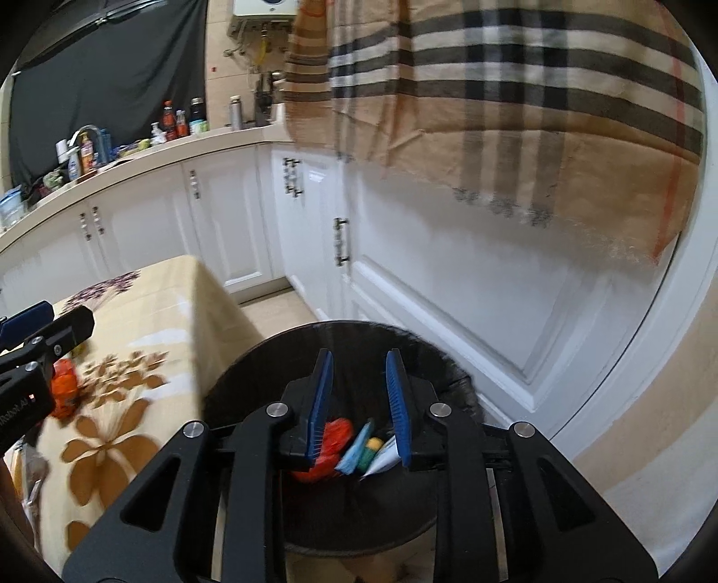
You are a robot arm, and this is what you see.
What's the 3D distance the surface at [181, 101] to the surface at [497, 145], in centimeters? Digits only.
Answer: 166.9
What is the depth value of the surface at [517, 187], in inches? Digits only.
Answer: 8.2
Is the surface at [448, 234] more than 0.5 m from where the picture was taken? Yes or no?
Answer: no
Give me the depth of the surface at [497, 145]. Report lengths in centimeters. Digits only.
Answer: 20.5
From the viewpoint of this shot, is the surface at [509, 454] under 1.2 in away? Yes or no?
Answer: no
